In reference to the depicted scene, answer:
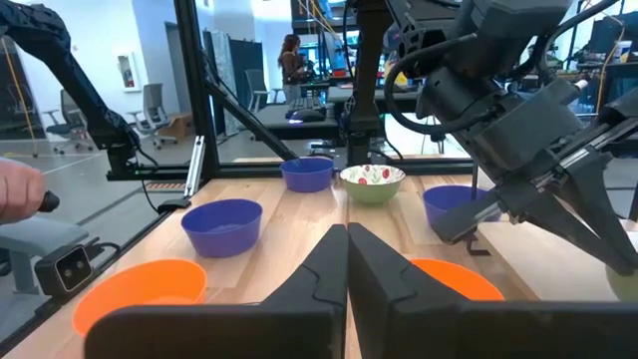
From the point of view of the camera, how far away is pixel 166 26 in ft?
14.602

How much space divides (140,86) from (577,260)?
4.860m

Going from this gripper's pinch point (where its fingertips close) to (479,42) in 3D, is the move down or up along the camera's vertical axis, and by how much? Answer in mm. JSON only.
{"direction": "up", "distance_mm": 121}

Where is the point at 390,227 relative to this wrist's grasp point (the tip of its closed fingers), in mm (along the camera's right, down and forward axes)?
(106, 53, 403)

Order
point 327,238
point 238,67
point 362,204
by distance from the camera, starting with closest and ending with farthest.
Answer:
1. point 327,238
2. point 362,204
3. point 238,67

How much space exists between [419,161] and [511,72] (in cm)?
53.6

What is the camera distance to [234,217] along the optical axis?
0.536 meters

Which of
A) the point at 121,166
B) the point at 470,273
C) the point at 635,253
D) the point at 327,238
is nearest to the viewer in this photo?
the point at 327,238

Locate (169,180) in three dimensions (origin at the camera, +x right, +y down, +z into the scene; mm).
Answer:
(-372, -4, 823)

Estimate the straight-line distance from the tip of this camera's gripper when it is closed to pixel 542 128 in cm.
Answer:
17.2

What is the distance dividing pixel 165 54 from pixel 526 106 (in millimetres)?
5091

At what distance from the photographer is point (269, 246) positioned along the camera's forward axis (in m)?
0.479

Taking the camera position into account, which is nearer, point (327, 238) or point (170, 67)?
point (327, 238)

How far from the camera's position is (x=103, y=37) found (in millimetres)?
4020

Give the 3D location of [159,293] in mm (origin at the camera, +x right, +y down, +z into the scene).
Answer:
(-174, 124, 360)

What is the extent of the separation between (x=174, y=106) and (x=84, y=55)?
1.182 metres

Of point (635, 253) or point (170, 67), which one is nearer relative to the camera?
point (635, 253)

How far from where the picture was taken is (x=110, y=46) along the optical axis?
406.0 cm

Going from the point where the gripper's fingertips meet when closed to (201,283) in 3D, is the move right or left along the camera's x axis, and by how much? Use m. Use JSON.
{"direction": "left", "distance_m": 0.129}

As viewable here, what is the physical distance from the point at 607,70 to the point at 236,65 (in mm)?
4031

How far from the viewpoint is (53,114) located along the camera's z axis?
4.025 m

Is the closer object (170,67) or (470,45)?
(470,45)

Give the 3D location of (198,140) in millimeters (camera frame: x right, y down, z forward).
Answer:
(-270, -97, 746)

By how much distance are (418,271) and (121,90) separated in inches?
197.54

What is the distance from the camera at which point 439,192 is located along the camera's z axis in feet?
1.773

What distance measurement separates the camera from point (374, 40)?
0.571 meters

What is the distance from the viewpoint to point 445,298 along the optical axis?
0.060 meters
